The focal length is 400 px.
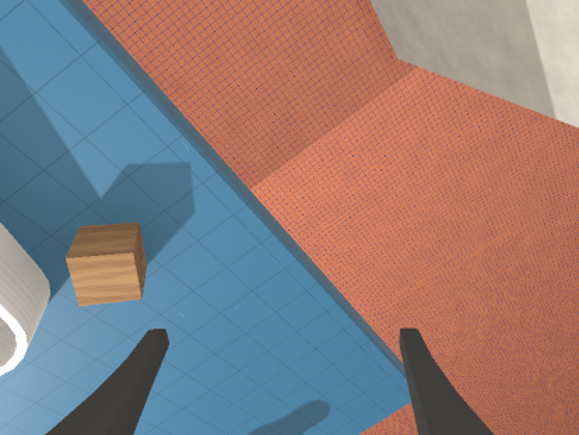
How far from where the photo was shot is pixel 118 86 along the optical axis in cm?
19.4

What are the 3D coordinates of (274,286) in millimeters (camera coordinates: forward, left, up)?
(273, 9, -46)

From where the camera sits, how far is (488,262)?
4.459ft

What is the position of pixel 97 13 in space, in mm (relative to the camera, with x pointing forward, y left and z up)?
(794, 364, 390)

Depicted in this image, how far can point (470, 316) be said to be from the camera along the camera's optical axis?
58.44 inches

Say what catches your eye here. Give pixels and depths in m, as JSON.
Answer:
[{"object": "cube", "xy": [108, 263], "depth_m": 0.205}]

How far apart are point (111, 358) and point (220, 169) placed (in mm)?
152

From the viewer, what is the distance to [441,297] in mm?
1396

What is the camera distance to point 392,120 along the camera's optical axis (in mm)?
1026

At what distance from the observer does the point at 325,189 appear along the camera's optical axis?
42.77 inches

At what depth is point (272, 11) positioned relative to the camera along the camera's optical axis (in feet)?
2.786

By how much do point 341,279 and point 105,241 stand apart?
3.582ft

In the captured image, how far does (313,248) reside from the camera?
3.859ft
